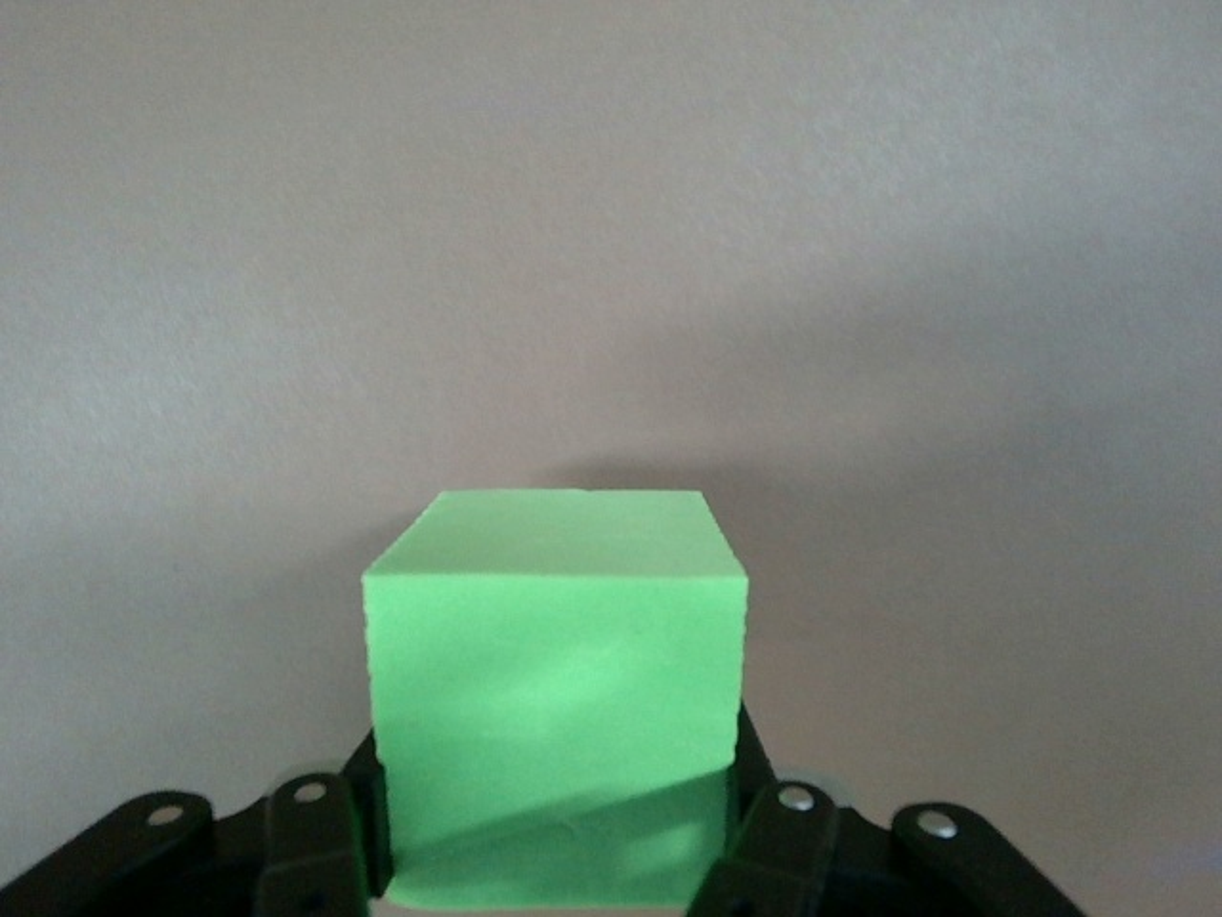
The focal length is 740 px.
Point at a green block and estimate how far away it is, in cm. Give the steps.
Position in the image: (554, 631)
Endpoints: (373, 700), (739, 700)
Span in pixels = 739 - 373 = 366 px
Physical span ≈ 5.8 cm
Distance from the camera = focal length * physical span / span in pixels = 740 * 5.8 / 366 = 11.7 cm
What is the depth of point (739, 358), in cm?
21.5
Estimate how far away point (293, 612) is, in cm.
21.9
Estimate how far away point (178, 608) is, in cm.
21.7
